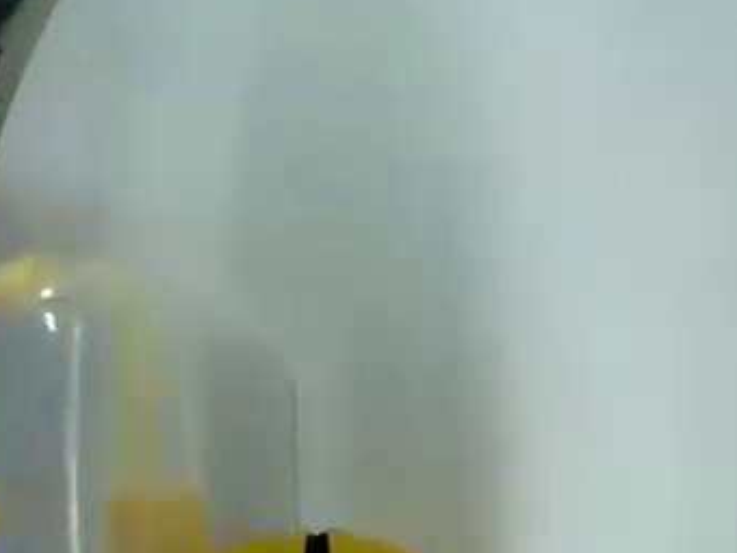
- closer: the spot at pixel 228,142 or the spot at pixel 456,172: spot at pixel 456,172
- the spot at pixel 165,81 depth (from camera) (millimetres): 232
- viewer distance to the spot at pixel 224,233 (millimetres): 185
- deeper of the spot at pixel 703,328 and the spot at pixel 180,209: spot at pixel 180,209
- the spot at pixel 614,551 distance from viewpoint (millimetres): 111
